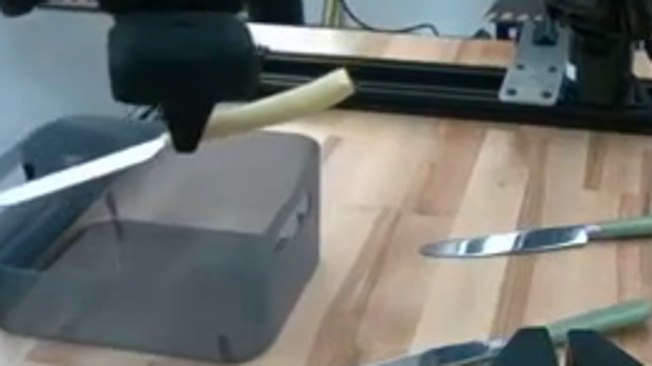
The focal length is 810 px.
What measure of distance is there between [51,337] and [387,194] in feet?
0.81

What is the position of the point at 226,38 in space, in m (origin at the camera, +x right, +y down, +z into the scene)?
(-0.039, -0.060, 0.358)

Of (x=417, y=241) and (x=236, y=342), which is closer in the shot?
(x=236, y=342)

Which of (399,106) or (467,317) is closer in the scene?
(467,317)

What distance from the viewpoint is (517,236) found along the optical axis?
1.812 ft

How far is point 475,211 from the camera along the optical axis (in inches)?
23.10

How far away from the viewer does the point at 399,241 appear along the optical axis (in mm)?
563

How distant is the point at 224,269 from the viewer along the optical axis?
0.45 meters

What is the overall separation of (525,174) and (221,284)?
0.28 m

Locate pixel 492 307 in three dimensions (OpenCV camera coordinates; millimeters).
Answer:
(104, 77, 494)

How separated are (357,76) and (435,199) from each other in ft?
0.66

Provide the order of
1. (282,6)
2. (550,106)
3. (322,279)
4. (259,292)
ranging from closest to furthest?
(259,292), (322,279), (550,106), (282,6)

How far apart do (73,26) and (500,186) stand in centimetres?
314.6

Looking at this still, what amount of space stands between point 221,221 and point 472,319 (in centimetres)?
19.8

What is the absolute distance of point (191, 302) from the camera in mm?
460

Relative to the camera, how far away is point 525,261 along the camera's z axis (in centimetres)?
53.0

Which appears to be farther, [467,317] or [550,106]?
[550,106]

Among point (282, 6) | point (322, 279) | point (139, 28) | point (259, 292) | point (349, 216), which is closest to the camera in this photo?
point (139, 28)

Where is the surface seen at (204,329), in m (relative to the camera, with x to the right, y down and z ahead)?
(-0.065, 0.082, 0.468)

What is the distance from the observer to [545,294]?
0.50 meters

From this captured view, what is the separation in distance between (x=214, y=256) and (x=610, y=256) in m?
0.27

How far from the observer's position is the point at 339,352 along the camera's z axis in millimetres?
479

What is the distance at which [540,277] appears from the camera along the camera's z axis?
51.3cm
